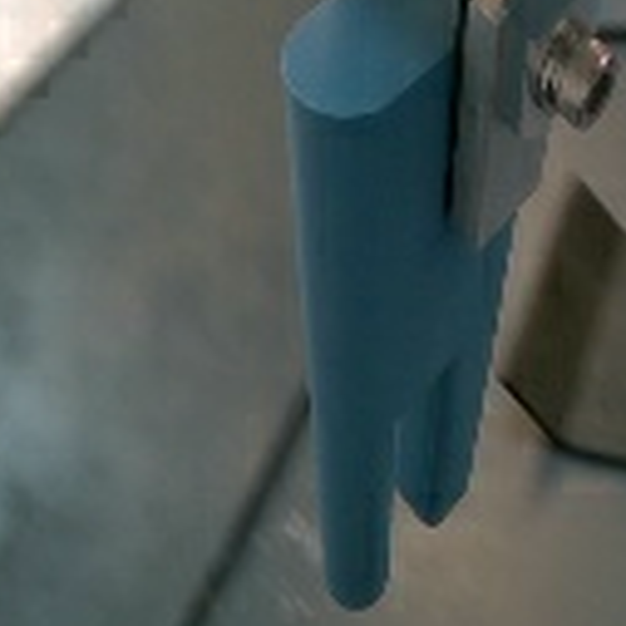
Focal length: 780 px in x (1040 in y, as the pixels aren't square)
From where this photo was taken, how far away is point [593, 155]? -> 19.2 inches.
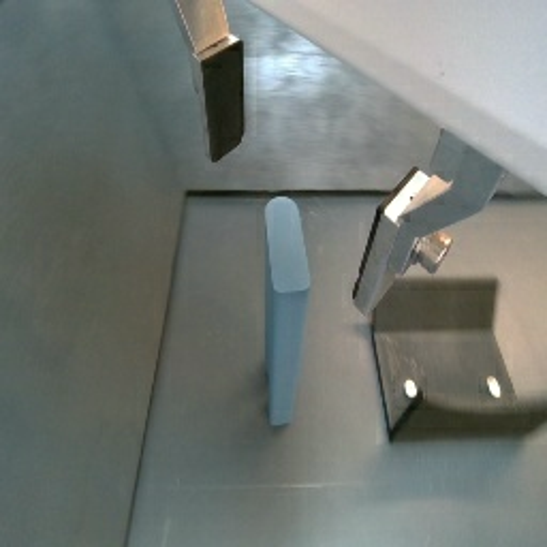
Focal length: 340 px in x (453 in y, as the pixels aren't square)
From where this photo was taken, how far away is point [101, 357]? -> 10.5 inches.
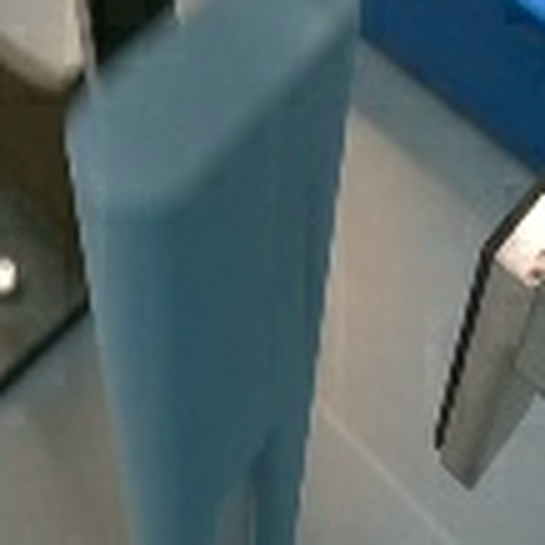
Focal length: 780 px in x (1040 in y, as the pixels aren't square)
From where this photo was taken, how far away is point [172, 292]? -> 4.4 inches.
